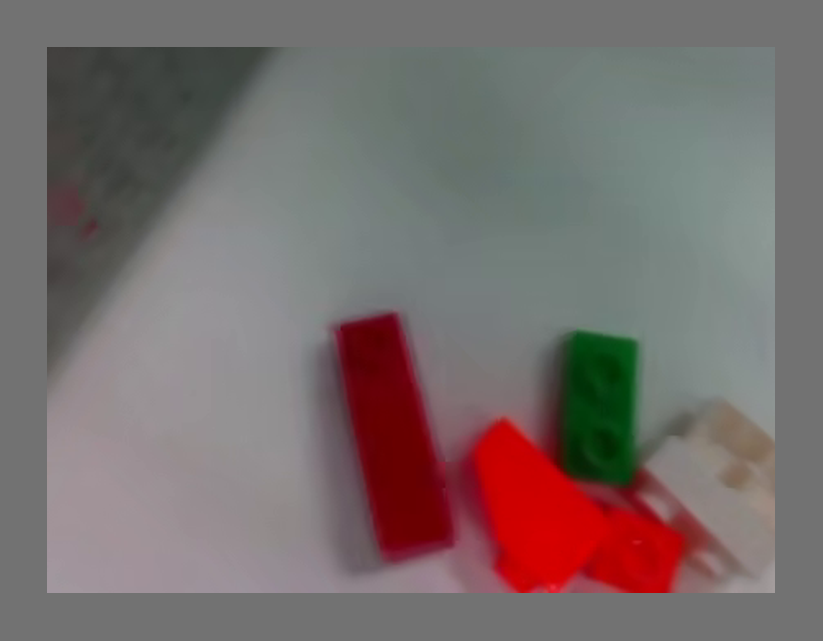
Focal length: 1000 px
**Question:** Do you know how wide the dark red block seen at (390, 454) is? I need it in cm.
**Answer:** 1.5 centimetres

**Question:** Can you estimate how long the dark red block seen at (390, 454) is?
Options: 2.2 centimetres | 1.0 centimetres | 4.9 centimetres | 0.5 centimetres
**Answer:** 4.9 centimetres

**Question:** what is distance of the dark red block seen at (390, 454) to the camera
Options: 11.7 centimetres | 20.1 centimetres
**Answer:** 20.1 centimetres

